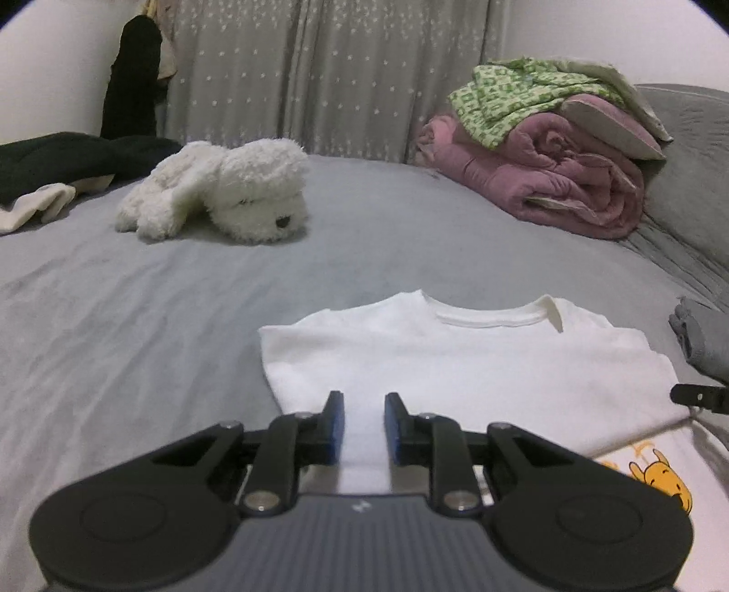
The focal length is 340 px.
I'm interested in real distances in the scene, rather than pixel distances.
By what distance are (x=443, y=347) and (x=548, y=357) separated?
3.30 inches

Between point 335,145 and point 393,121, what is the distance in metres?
0.399

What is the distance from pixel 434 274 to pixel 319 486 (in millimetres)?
258

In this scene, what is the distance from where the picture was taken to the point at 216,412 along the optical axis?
15.4cm

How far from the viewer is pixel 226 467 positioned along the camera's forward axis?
0.076m

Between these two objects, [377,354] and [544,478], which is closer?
[544,478]

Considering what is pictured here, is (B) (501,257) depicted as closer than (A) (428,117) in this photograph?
Yes

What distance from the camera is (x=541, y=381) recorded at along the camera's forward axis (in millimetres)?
196

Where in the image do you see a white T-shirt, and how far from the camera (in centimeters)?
(456,360), 20.7 centimeters

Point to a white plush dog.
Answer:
(228, 191)

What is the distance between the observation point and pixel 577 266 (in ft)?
1.559

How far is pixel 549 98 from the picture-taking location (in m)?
0.629

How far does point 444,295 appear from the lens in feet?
0.987

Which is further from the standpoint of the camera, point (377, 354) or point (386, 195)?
point (386, 195)

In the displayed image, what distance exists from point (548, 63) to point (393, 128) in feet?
4.336

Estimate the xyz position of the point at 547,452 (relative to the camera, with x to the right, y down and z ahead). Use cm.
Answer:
(4.9, 3.5, 7.6)

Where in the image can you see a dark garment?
(69,160)

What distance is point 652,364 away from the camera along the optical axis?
9.02 inches

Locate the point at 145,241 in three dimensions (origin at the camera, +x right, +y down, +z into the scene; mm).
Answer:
(-239, -90, 315)

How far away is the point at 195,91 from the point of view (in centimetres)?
158.7

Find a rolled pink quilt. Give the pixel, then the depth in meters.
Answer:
[547,182], 0.674 meters
